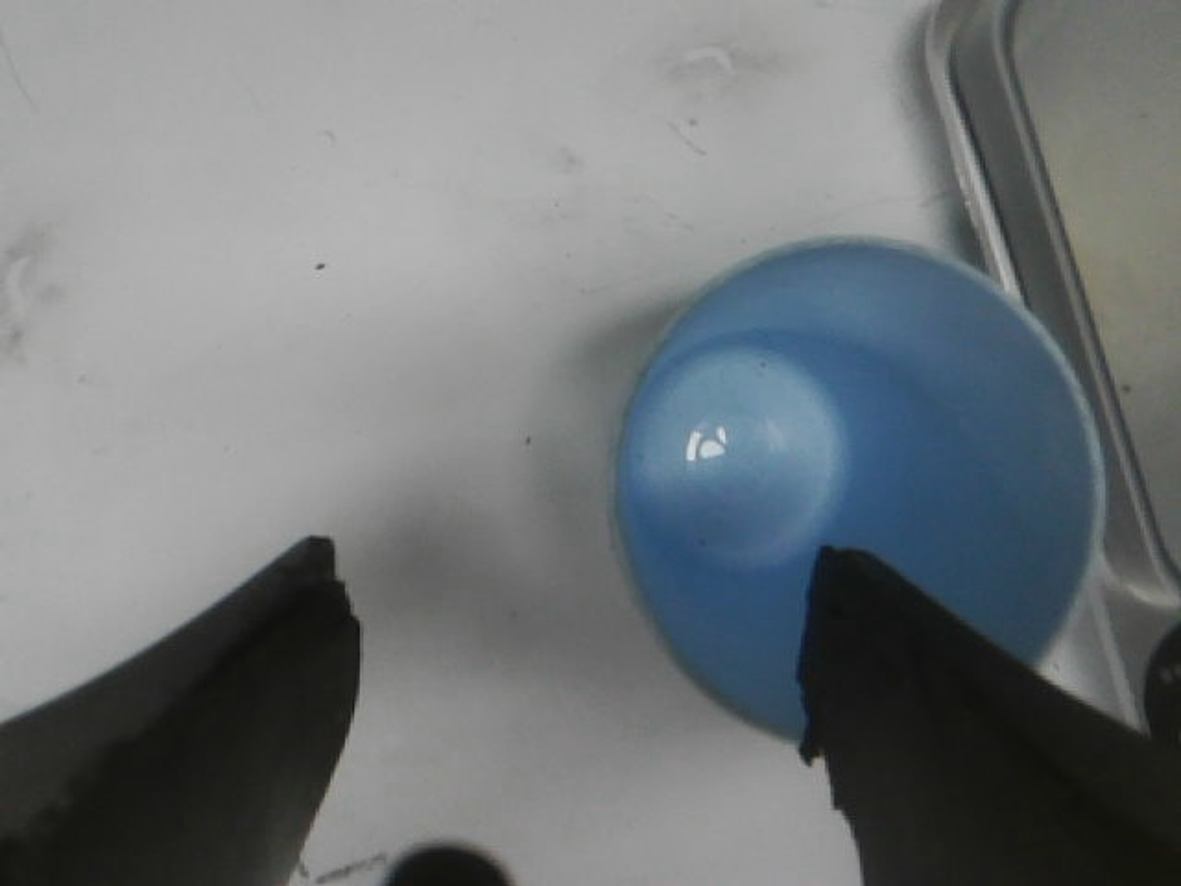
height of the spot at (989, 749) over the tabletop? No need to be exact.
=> It's 0.14 m up.
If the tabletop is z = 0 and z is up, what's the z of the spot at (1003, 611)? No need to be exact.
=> It's 0.07 m up.
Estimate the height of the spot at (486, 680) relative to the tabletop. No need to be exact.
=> Its height is 0.00 m.
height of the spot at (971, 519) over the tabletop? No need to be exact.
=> It's 0.05 m up.
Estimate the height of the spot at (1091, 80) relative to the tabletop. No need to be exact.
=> Its height is 0.04 m.
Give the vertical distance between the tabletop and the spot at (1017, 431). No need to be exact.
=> It's 0.06 m up.
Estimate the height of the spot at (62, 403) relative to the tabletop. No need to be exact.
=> Its height is 0.00 m.
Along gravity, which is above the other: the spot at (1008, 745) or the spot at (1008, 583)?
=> It's the spot at (1008, 745).
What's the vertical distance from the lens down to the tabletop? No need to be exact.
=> The camera is at 0.22 m.
